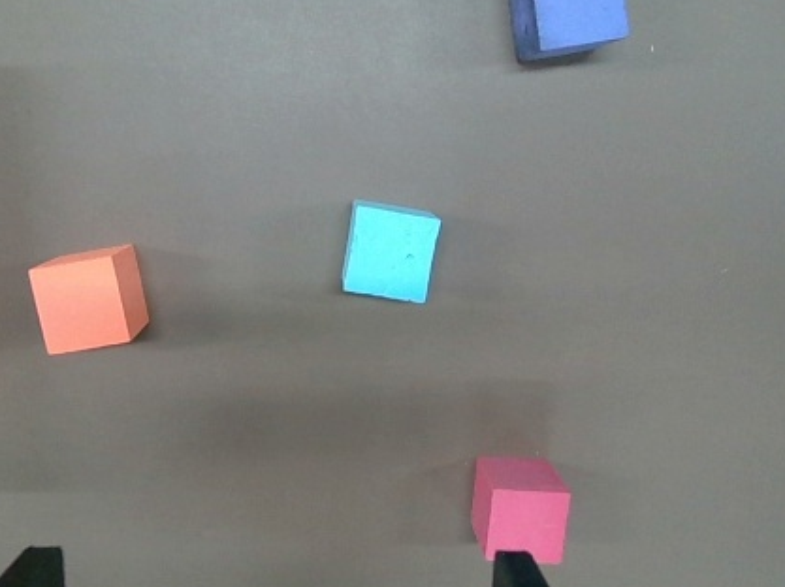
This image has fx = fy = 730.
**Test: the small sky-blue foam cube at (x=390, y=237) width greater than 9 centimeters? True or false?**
False

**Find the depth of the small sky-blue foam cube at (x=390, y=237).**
~49.6 centimeters

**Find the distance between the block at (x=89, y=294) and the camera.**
~50.1 centimeters

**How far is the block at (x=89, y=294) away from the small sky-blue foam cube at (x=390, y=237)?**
~21.0 centimeters

